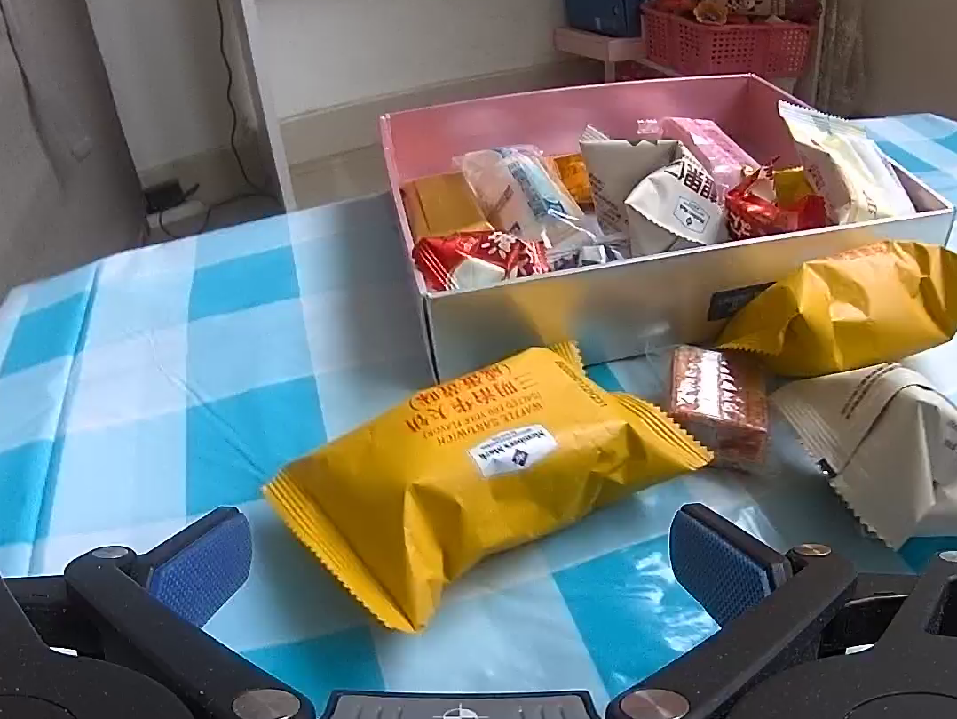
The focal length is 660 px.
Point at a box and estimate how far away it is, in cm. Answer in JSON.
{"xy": [627, 309], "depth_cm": 24.1}
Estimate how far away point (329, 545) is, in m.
0.177
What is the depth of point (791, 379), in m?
0.216
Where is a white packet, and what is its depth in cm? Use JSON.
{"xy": [897, 450], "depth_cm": 15.9}
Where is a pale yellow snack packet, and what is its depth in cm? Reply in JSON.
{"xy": [498, 458], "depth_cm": 17.4}
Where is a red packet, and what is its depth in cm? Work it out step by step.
Location: (459, 261)
Edges: (417, 266), (543, 249)
Size in the image = sqrt((543 - 417)^2 + (266 - 249)^2) = 127 px
Real size ≈ 4.8 cm
Depth = focal length * real size / size in the image = 660 * 4.8 / 127 = 24.9 cm
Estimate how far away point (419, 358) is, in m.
0.265
